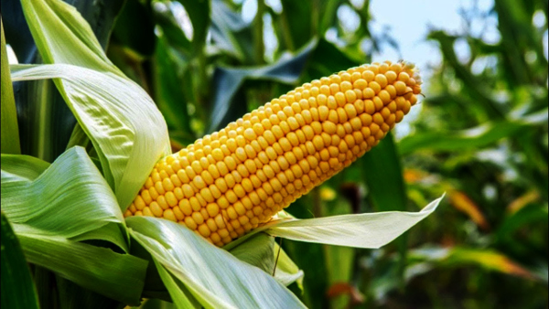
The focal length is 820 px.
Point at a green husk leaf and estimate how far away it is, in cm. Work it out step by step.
Position in the image: (346, 229)
Edge pixels: (225, 247), (435, 208)
Size in pixels = √((435 − 225)² + (247 − 208)²) = 214 px
Real size ≈ 11.0 cm
Distance from the camera = focal length × real size / size in pixels = 820 × 11.0 / 214 = 42.1 cm
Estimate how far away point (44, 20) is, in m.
0.439
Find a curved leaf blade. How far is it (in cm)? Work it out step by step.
Position in the image: (111, 122)
Edge pixels: (59, 64), (151, 168)
Size in pixels = √((151 − 59)² + (168 − 64)²) = 139 px
Real size ≈ 7.0 cm
Distance from the camera = focal length × real size / size in pixels = 820 × 7.0 / 139 = 41.3 cm
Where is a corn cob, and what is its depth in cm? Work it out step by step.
Position in the image: (278, 152)
Edge pixels: (124, 215), (418, 78)
Size in pixels = √((418 − 124)² + (215 − 78)²) = 324 px
Real size ≈ 16.7 cm
Distance from the camera = focal length × real size / size in pixels = 820 × 16.7 / 324 = 42.3 cm
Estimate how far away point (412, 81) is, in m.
0.433
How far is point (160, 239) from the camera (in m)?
0.374
